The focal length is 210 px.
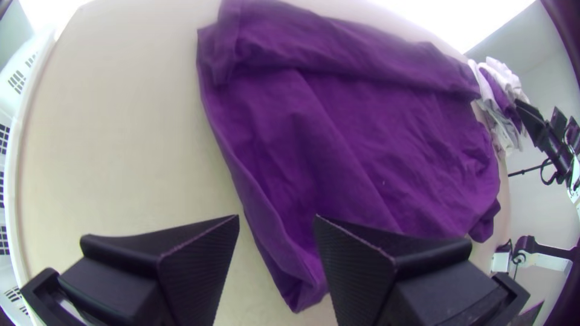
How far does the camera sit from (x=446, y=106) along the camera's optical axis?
0.268m

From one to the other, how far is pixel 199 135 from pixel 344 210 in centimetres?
14.1

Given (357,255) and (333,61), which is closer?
(357,255)

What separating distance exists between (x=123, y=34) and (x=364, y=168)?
34.0cm

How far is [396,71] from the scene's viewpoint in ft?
0.766

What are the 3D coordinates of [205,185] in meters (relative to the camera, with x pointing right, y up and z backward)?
(-0.060, -0.015, -0.171)

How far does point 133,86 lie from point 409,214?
321 millimetres

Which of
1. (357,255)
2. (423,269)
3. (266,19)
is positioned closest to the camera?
(423,269)

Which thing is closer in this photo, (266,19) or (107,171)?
(107,171)

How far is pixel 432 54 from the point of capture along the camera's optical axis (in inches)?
10.60

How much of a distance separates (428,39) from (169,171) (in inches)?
24.39

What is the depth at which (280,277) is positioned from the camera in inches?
5.91

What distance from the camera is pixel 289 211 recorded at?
165 millimetres

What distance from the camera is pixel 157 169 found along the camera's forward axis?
6.43 inches

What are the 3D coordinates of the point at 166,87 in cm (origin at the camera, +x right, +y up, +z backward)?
(-11.0, 8.0, -17.9)

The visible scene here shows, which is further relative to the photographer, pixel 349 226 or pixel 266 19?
pixel 266 19

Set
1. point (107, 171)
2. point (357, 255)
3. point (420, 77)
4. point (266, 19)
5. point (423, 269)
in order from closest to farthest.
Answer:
point (423, 269) → point (357, 255) → point (107, 171) → point (266, 19) → point (420, 77)

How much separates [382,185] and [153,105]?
0.239 metres

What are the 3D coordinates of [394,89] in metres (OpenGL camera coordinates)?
(0.163, 0.107, -0.238)

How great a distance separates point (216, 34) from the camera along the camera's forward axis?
170 mm

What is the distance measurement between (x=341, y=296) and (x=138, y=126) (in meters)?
0.205

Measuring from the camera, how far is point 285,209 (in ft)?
0.539

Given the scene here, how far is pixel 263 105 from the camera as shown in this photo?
0.585 ft
